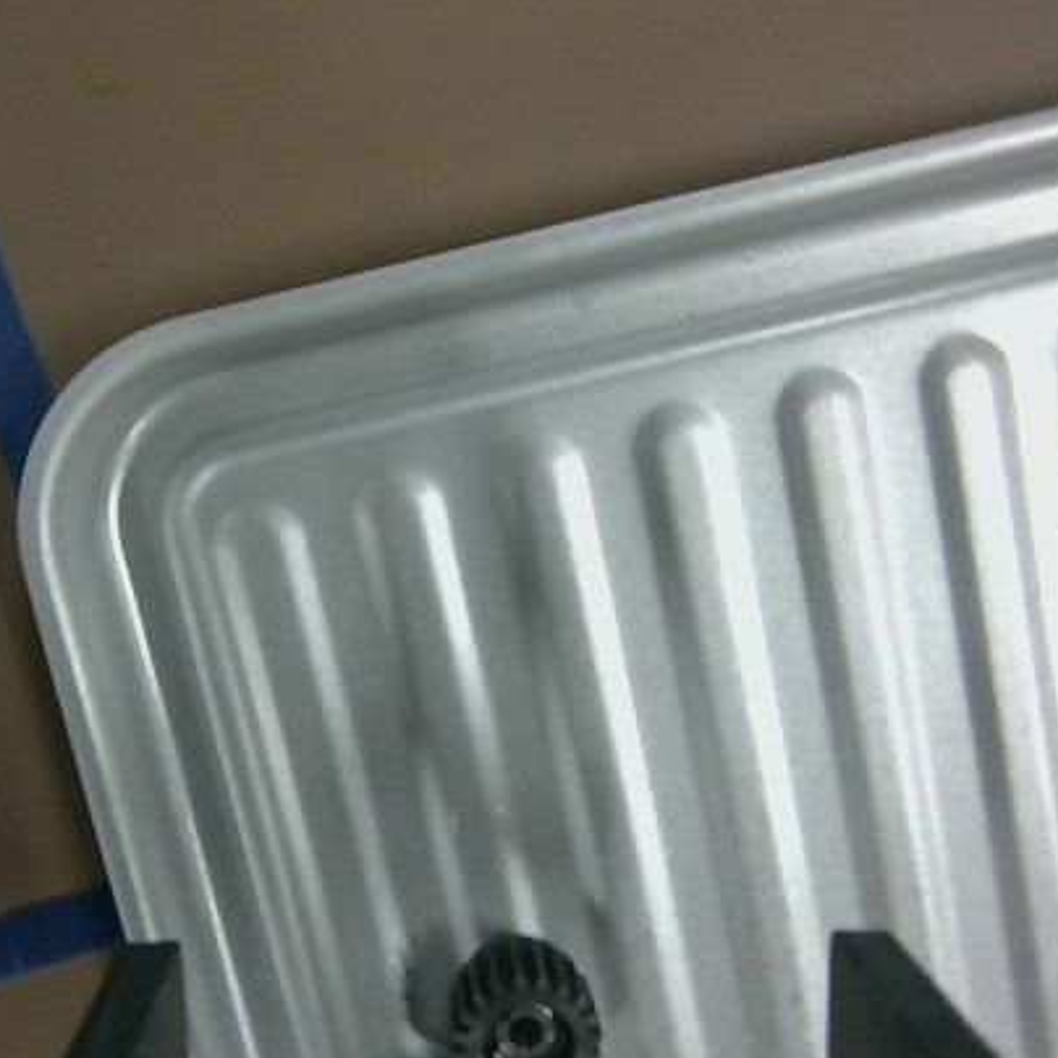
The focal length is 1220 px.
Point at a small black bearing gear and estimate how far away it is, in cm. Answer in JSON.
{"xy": [525, 1017], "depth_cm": 17.5}
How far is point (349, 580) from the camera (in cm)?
17.2
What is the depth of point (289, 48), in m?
0.16
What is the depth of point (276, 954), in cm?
18.0
